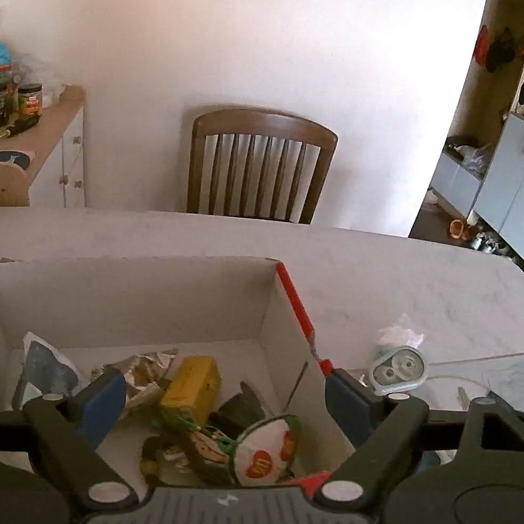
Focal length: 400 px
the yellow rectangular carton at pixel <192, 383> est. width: 4 cm
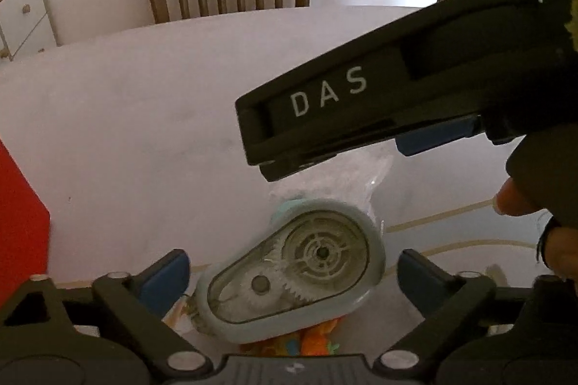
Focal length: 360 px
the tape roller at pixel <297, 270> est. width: 4 cm
